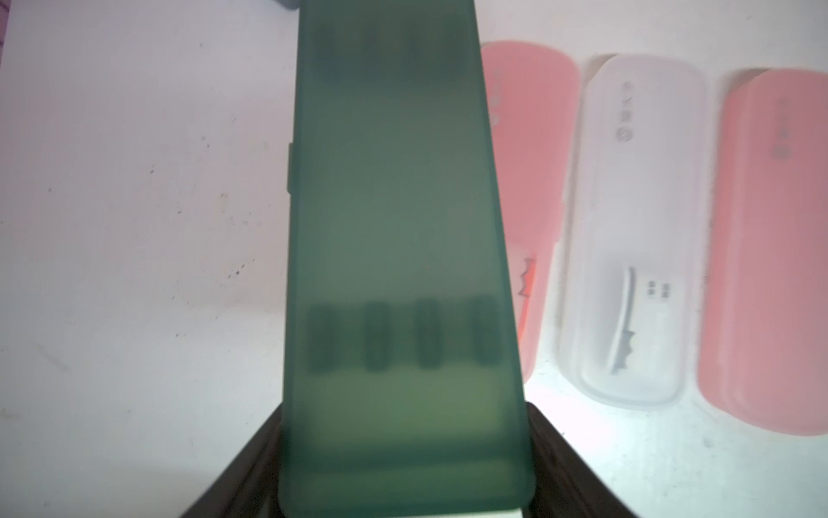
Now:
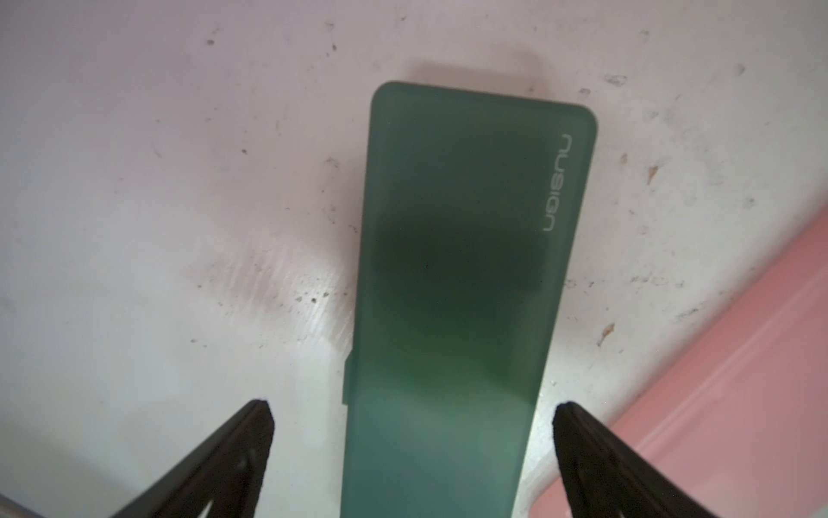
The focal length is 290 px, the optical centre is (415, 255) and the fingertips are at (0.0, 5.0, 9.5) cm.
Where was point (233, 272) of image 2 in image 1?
[195, 284]
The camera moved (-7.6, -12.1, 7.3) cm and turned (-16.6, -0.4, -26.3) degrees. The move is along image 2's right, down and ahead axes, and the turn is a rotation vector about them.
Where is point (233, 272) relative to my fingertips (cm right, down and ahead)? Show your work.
In image 1: (195, 284)
Lens distortion: small
Corrected for the turn = (195, 284) rotated by (16.6, 0.4, 26.3) degrees = (214, 95)
Parallax in y = 95 - 272 = -177 px
Pixels from centre = 95 - 255 = -160 px
Depth = (focal length × move down - pixels from centre × move ahead) / parallax = (290 × (-12.1) - (-160) × 7.3) / (-177) = (-3509 - (-1168)) / (-177) = -2341 / (-177) = 13.2 cm
Right of the camera = (x - centre x) × depth / focal length = (233 - 415) × 13.2 / 290 = -8.3 cm
Down from the camera = (y - centre y) × depth / focal length = (272 - 255) × 13.2 / 290 = 0.8 cm
From the fingertips = (right, down, depth) - fingertips = (-8.3, 0.8, 13.2) - (0.0, 5.0, 9.5) = (-8.3, -4.2, 3.7) cm
Between the fingers? no
